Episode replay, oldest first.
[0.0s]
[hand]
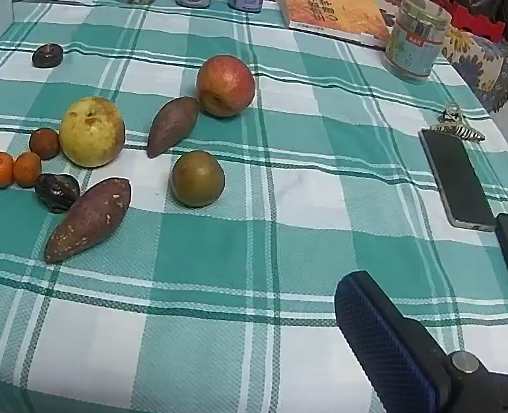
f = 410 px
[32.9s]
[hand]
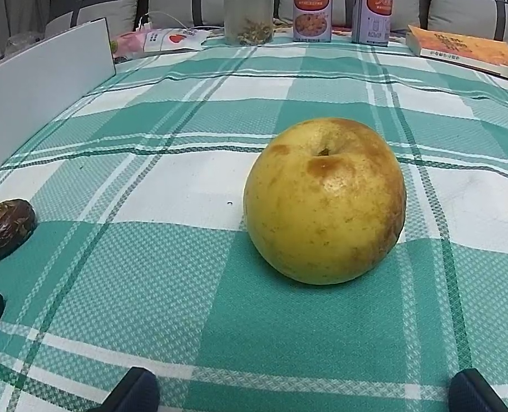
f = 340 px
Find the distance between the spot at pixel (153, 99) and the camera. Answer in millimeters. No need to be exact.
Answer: 341 millimeters
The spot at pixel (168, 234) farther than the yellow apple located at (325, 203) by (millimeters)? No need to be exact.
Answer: 59 millimeters
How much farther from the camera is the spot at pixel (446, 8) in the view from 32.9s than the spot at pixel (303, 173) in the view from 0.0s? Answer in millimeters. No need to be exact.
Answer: 614 millimeters
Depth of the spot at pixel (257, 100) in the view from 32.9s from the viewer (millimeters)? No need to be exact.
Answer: 300 millimeters
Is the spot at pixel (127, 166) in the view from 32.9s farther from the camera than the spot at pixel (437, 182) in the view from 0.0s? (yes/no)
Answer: no
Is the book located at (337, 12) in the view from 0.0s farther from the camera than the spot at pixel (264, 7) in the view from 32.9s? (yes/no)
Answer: yes
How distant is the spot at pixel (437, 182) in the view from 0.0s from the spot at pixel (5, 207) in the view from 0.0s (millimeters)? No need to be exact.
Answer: 471 millimeters
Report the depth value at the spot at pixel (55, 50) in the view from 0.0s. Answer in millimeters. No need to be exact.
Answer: 455 millimeters
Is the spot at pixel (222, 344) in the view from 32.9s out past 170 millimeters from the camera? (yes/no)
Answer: no
